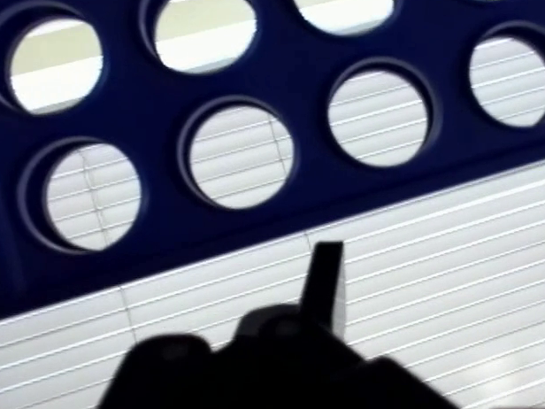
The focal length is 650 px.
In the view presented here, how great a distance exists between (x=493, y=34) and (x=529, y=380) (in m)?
0.616

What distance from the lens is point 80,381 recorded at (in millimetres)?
692

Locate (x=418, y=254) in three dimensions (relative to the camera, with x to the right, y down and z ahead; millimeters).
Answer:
(156, 54, 685)

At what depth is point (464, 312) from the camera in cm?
68.1

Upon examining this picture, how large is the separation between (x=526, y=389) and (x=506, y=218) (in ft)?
0.613

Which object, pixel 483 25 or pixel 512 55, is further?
pixel 512 55

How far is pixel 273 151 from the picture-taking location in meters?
0.693

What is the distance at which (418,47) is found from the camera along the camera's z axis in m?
0.148

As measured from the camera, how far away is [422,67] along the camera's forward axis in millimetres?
148

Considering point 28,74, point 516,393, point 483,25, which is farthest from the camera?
point 28,74

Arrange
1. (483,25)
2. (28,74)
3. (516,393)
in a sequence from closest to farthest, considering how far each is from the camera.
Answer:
1. (483,25)
2. (516,393)
3. (28,74)

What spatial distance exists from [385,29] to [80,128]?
7.2 centimetres

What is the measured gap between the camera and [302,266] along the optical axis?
68.9 cm

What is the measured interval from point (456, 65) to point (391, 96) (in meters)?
0.557

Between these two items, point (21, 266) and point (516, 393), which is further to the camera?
point (516, 393)

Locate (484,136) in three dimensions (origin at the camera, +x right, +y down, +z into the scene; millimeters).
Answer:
(50, -16, 147)

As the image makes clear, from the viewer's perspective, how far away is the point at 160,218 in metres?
0.151

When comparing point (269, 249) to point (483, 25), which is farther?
point (269, 249)

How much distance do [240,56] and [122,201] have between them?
564mm

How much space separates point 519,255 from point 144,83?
613 millimetres

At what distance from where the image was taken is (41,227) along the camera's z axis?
0.516ft

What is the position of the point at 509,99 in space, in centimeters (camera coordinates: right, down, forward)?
(26.2, -11.7, 68.7)

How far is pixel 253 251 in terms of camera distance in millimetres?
692
